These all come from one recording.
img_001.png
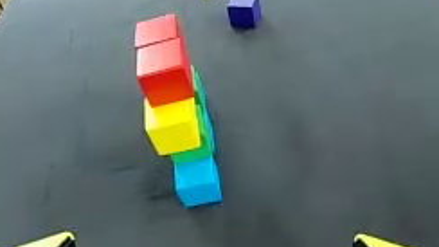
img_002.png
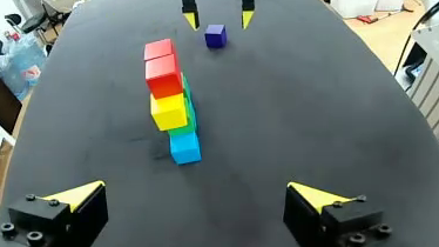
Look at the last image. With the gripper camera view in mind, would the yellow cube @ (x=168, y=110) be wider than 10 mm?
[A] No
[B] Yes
B
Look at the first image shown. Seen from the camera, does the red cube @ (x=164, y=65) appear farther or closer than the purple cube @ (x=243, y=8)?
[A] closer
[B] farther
A
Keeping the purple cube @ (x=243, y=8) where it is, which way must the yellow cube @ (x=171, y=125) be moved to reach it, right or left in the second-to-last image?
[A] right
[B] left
A
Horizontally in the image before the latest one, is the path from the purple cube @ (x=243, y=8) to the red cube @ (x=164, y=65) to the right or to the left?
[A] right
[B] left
B
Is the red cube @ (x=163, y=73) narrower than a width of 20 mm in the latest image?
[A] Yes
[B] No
B
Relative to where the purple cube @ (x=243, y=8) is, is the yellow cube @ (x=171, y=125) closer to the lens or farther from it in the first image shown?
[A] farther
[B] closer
B
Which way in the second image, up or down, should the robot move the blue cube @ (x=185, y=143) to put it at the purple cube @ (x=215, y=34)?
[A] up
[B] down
A
